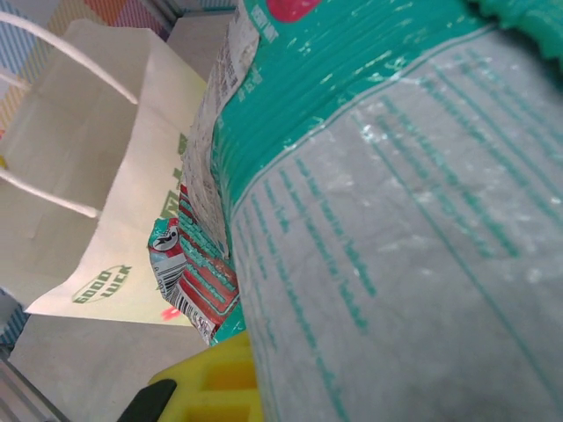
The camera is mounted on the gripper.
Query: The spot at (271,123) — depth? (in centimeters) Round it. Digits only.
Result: 6
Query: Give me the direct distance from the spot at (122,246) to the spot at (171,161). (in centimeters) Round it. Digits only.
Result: 7
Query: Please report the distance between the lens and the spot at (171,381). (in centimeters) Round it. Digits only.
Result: 6
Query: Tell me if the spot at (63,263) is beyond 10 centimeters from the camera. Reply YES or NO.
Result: YES
